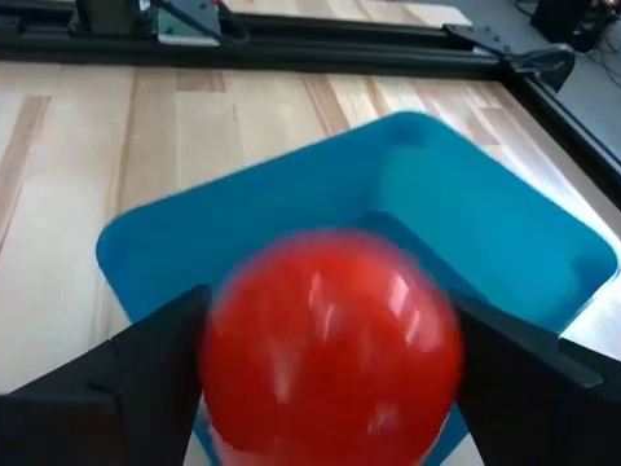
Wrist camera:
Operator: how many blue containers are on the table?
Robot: There is one blue container.
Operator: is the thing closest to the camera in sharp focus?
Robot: No, it's blurry.
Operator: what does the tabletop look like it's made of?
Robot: Light wood planks
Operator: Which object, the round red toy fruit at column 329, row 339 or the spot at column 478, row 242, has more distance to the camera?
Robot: spot at column 478, row 242
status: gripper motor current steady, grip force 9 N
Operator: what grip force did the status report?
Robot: 9 N
